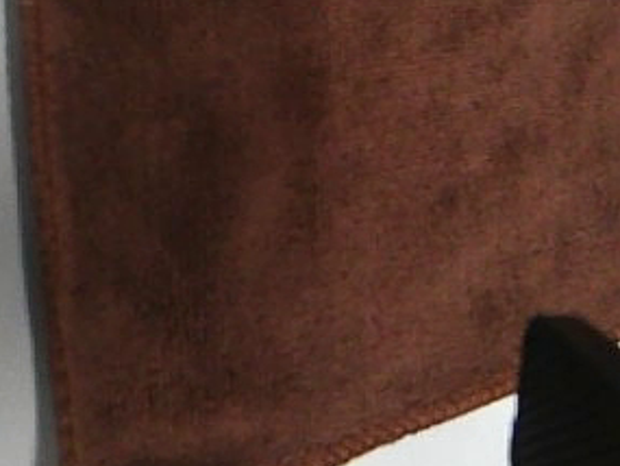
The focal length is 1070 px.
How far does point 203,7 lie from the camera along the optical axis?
0.150 metres

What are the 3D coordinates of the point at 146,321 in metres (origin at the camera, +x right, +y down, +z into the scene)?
(-0.023, 0.013, 0.154)

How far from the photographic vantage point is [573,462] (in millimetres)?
112

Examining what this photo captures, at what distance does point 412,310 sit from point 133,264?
0.059 meters

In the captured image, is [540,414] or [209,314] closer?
[540,414]

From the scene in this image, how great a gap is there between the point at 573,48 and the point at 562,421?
11.0 cm

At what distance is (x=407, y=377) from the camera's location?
0.633 feet

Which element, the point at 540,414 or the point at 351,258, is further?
the point at 351,258

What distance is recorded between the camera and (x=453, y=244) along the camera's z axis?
19.5cm

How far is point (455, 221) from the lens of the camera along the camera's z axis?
0.194m

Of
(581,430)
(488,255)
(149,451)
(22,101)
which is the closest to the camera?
(581,430)

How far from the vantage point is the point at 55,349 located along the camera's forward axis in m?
0.145

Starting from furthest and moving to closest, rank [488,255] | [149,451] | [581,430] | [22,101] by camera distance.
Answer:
1. [488,255]
2. [149,451]
3. [22,101]
4. [581,430]

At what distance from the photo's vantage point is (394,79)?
17.7 centimetres

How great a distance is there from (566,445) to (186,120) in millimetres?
68

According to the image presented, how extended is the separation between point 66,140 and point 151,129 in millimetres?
13

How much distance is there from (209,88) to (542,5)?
76mm

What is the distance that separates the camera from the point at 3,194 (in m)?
0.137

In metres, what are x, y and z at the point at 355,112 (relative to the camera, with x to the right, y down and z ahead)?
(0.007, -0.019, 0.173)

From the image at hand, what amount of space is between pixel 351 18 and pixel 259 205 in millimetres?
33

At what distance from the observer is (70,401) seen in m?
0.147

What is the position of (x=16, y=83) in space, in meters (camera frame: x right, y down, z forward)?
(-0.038, -0.019, 0.134)

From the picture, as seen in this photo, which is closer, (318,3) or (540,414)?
(540,414)
